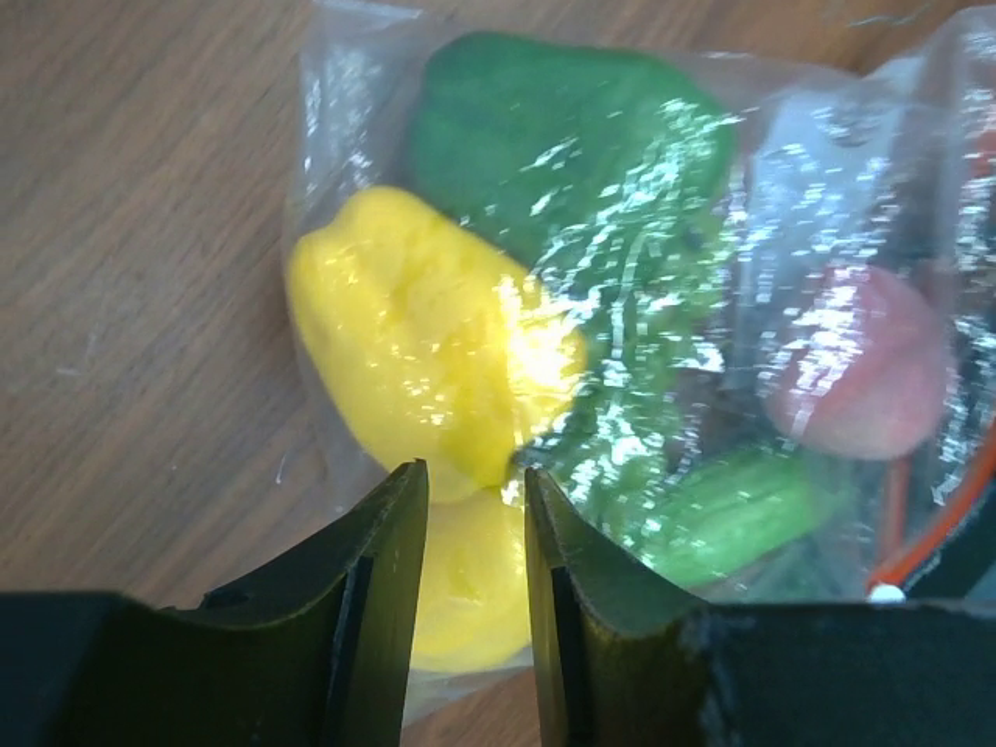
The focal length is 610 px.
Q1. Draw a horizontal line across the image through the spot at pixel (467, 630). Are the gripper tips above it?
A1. yes

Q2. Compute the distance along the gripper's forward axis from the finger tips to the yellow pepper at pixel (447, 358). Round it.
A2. 3 cm

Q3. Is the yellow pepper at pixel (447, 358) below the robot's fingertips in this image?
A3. no

